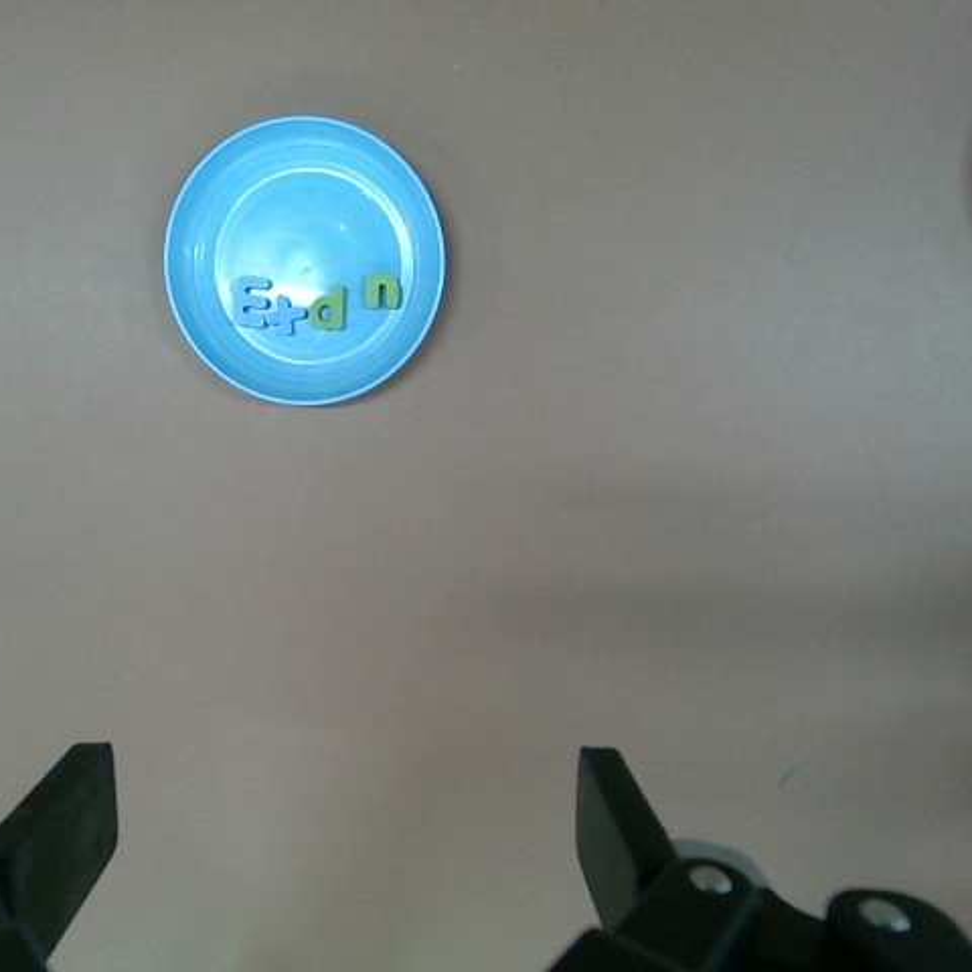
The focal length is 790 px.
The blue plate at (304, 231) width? The blue plate at (304, 231) is approximately 19.9 centimetres in width.
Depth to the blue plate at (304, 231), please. The blue plate at (304, 231) sits 57.1 centimetres from the camera.
